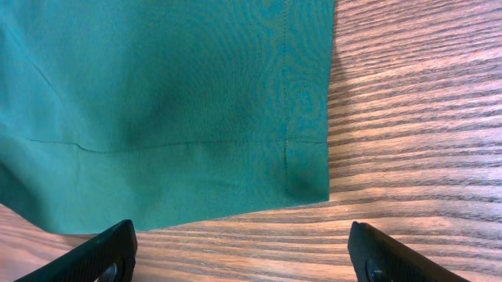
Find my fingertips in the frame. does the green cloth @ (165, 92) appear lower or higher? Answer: The green cloth @ (165, 92) is higher in the frame.
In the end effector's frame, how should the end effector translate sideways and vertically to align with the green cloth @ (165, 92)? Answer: It's 1.9 in left and 1.4 in up.
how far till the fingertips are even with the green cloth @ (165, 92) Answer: 3.0 in or so.
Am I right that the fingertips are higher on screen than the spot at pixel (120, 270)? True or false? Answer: True.
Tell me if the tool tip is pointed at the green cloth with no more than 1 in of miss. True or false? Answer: false
